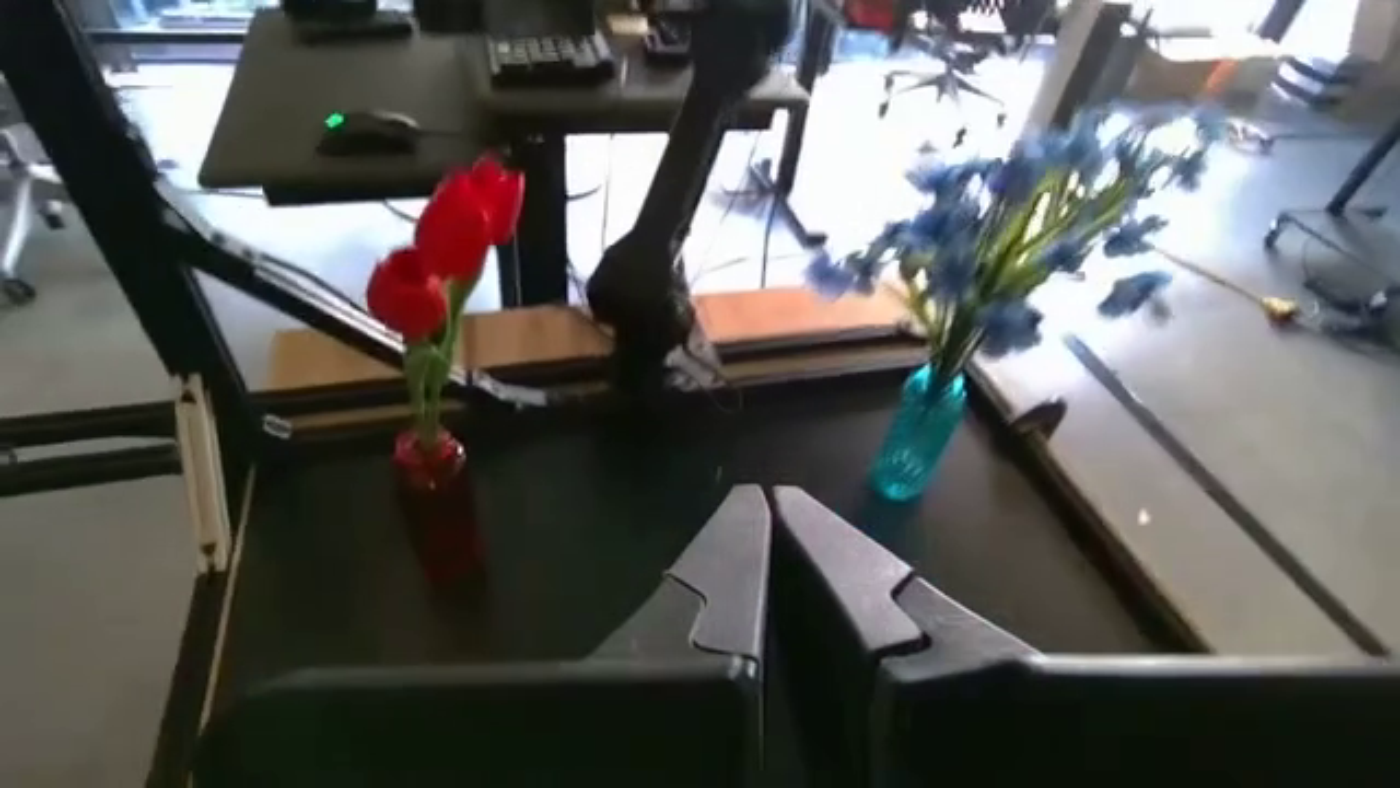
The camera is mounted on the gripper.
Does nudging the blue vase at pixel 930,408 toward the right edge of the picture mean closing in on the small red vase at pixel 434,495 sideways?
No
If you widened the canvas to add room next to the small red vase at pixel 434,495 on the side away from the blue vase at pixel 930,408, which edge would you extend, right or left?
Left
